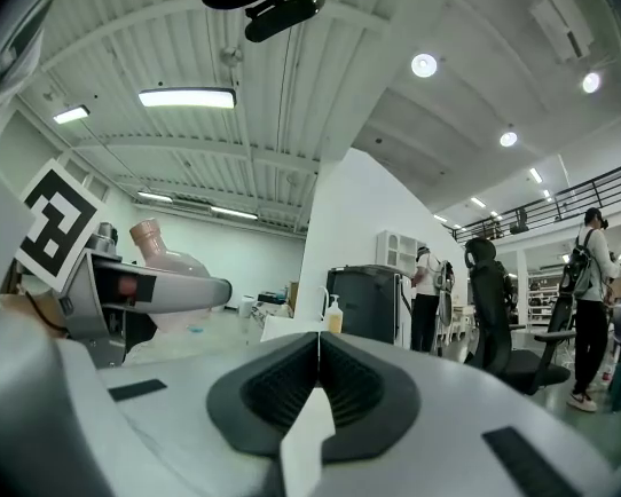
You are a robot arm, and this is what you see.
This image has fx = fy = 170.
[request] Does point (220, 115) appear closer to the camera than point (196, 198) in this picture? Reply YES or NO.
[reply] YES
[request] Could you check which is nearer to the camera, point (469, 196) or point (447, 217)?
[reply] Point (469, 196), by the look of it.
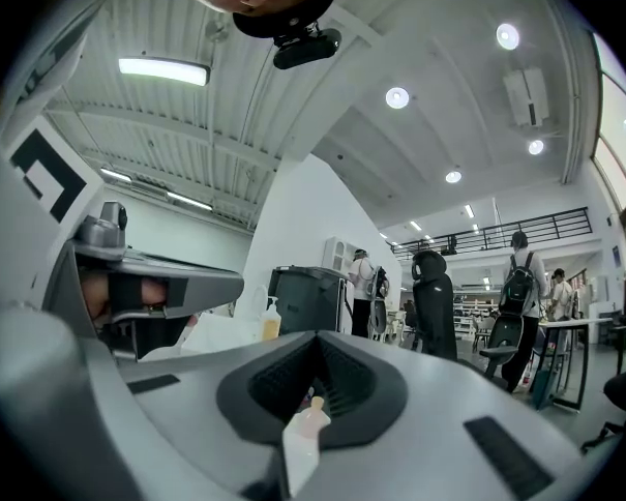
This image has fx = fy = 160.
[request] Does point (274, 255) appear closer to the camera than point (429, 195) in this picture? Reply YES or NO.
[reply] YES
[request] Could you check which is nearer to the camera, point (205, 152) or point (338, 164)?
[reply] Point (205, 152), by the look of it.
